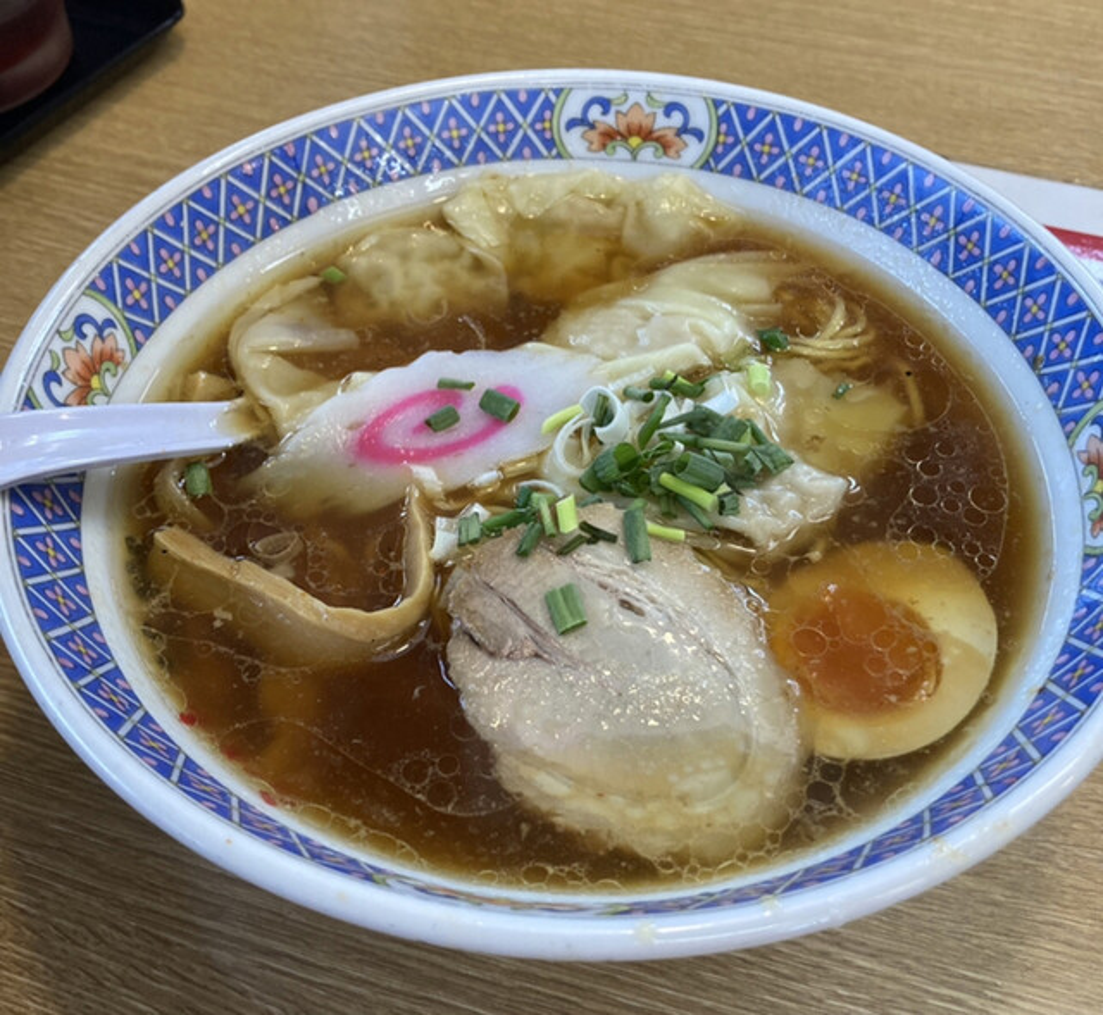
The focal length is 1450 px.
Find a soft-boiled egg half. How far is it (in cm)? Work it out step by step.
Pixel: (884, 647)
Endpoints: (779, 660), (995, 629)
Size in the image = sqrt((995 - 779)^2 + (660 - 629)^2) = 218 px
True size ≈ 4.0 cm
Depth = focal length * true size / size in the image = 1450 * 4.0 / 218 = 26.6 cm
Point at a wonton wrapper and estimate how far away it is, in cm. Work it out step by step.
Pixel: (585, 226)
Endpoints: (457, 230), (740, 223)
Size in the image = sqrt((740 - 457)^2 + (230 - 223)^2) = 283 px
True size ≈ 6.7 cm
Depth = focal length * true size / size in the image = 1450 * 6.7 / 283 = 34.3 cm
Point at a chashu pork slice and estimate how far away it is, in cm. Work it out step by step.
Pixel: (629, 698)
Endpoints: (457, 567), (788, 819)
Size in the image = sqrt((788 - 457)^2 + (819 - 567)^2) = 416 px
True size ≈ 7.2 cm
Depth = focal length * true size / size in the image = 1450 * 7.2 / 416 = 25.1 cm
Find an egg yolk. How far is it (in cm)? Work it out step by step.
Pixel: (859, 652)
Endpoints: (779, 629), (940, 674)
Size in the image = sqrt((940 - 779)^2 + (674 - 629)^2) = 167 px
True size ≈ 3.1 cm
Depth = focal length * true size / size in the image = 1450 * 3.1 / 167 = 26.9 cm
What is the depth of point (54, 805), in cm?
25.5
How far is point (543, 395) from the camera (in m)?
0.309
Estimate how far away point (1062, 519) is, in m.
0.277
